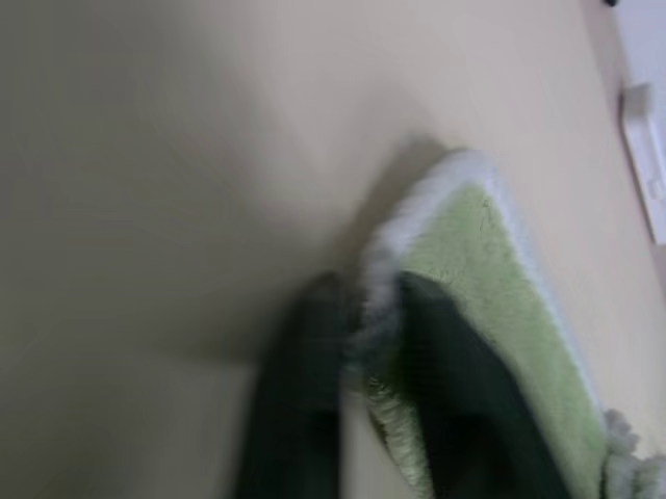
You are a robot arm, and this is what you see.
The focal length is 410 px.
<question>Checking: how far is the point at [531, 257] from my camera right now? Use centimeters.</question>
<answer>16.2</answer>
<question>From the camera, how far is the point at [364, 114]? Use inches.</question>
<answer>4.4</answer>
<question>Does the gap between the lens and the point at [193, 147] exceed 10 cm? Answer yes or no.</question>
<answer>No</answer>
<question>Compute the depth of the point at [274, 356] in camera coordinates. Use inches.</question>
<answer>2.7</answer>
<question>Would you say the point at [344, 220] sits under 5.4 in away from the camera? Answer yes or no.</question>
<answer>Yes</answer>
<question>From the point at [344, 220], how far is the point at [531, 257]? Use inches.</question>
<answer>3.8</answer>
